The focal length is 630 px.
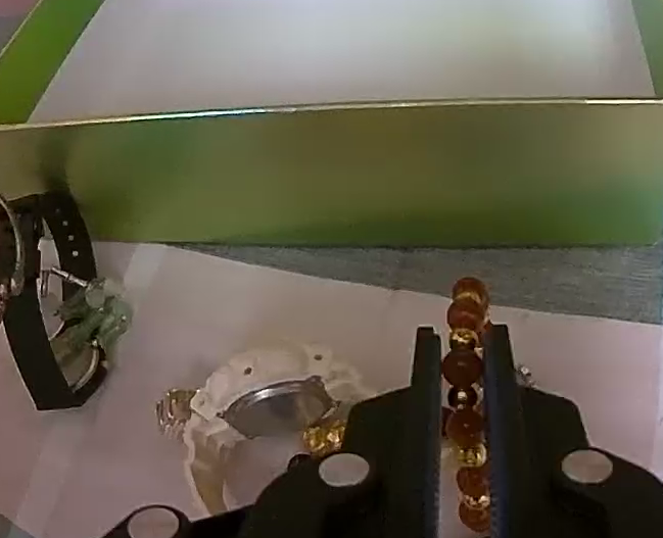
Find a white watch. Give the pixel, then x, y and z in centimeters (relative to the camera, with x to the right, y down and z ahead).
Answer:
[261, 407], at (-2.1, 3.9, 17.6)

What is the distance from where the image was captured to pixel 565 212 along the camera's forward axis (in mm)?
193

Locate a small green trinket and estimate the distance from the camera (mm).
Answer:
(97, 326), 229 mm

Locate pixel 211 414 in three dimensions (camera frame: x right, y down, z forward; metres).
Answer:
(-0.035, 0.042, 0.176)

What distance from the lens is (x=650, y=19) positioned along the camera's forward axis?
18.8cm

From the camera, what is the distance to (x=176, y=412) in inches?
8.14

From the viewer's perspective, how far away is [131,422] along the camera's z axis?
0.215 m

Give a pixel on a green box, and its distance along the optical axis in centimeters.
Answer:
[373, 178], 19.4 centimeters

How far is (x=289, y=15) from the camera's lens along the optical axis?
0.316 m

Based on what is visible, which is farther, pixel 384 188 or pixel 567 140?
pixel 384 188

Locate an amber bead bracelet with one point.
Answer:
[467,392]

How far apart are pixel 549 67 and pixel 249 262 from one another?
15.4 cm

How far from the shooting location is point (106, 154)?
0.207 m

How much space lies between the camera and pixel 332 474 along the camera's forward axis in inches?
3.30

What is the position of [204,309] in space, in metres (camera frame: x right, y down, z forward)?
(-0.048, 0.016, 0.233)

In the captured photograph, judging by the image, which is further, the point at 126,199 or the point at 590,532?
the point at 126,199

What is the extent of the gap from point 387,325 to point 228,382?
0.062m

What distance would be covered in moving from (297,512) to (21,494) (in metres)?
0.182

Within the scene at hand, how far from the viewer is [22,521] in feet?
0.662

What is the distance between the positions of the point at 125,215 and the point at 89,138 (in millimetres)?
45

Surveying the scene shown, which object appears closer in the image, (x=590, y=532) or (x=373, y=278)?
(x=590, y=532)
